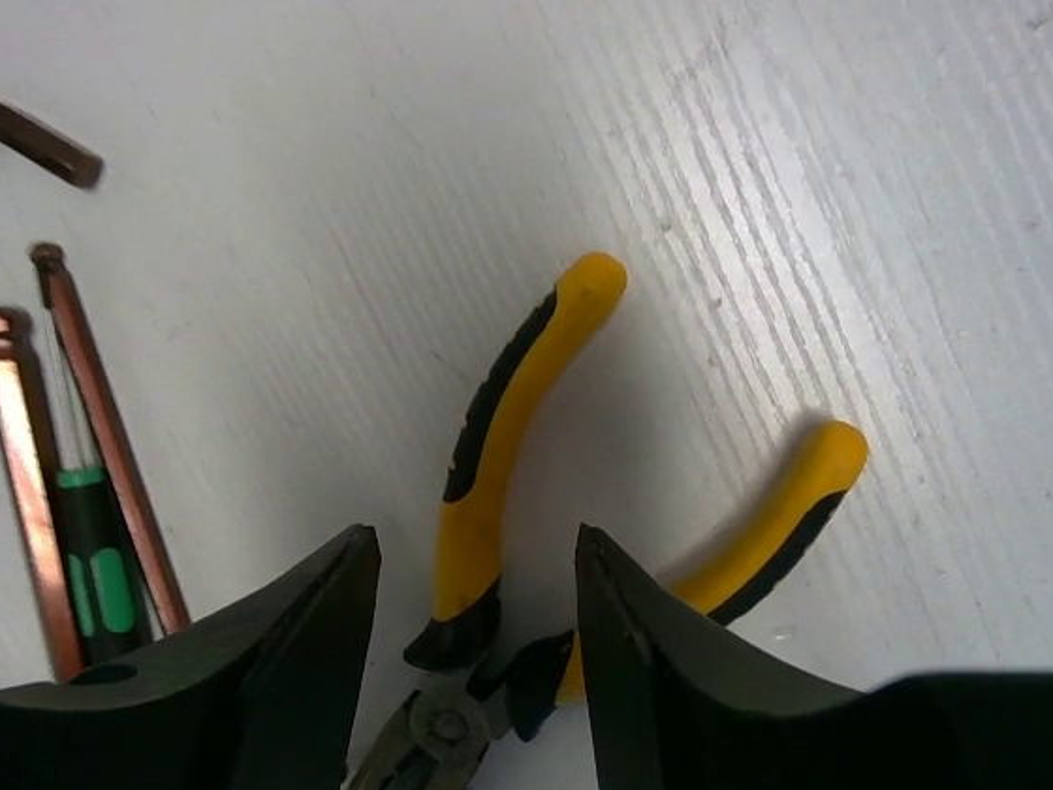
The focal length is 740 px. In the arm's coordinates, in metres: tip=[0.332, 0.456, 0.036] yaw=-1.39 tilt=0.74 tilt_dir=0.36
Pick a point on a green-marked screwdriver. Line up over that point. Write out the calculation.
Green-marked screwdriver: at (94, 540)
Spot straight below the gripper: (480, 537)
Offset right in the image ≈ -0.094 m
Offset up in the image ≈ -0.006 m
Image right, in the arm's axes = (cos(yaw), sin(yaw)) = (cos(-1.39), sin(-1.39)) = (0.180, -0.984)
Image up, in the arm's axes = (-sin(yaw), cos(yaw)) = (0.984, 0.180)
Move = offset right × image right + offset up × image up = -0.094 × (0.180, -0.984) + (-0.006) × (0.984, 0.180) = (-0.023, 0.091) m
New position = tip + move = (0.332, 0.456) + (-0.023, 0.091) = (0.309, 0.547) m
Distance to move = √((-0.023)² + 0.091²) = 0.094 m
Already lined up (within 0.02 m)? 0.094 ≥ 0.02, so no
